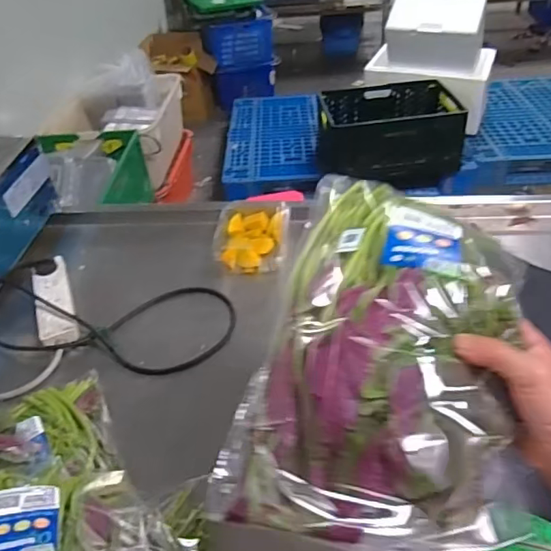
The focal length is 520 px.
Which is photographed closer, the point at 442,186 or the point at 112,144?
the point at 112,144

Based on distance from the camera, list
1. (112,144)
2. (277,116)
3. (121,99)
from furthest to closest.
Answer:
1. (277,116)
2. (121,99)
3. (112,144)

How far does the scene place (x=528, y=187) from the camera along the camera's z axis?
2.395 meters

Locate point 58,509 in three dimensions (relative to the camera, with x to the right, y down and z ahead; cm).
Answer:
(-20.3, 21.6, 51.7)

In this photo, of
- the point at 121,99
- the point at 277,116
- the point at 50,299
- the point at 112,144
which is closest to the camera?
the point at 50,299

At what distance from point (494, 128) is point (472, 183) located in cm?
42.3

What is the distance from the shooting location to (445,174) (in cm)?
226.5

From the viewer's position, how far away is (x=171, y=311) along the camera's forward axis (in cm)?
88.5

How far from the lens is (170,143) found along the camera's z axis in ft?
6.964

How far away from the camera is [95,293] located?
983 mm

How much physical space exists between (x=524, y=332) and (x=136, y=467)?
1.862ft

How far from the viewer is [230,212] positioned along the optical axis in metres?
1.014

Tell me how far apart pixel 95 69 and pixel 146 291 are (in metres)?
1.488

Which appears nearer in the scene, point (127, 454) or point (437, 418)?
point (437, 418)

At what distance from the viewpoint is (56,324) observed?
2.775ft

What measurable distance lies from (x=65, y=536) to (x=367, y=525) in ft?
0.976

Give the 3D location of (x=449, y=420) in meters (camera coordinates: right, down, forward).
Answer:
(0.116, 0.094, 0.354)

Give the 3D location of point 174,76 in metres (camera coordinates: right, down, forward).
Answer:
(-0.449, -0.890, 2.215)

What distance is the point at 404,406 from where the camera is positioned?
35.8cm

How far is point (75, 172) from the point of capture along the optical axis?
162.2 centimetres

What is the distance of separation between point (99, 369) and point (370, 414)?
54.8cm

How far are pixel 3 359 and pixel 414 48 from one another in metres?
2.174

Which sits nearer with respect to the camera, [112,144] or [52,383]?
[52,383]
